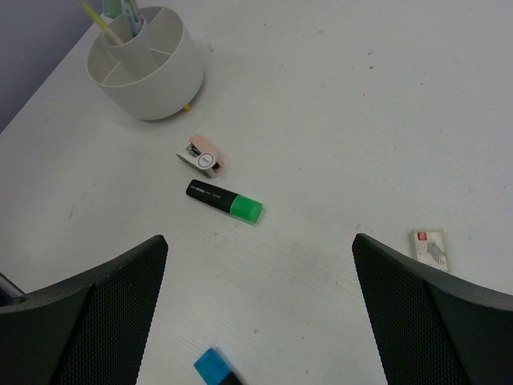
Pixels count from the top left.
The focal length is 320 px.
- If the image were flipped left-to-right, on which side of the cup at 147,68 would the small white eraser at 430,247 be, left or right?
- left
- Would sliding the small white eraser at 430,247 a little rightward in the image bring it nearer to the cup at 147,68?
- no
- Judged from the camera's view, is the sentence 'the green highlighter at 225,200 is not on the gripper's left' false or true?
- false
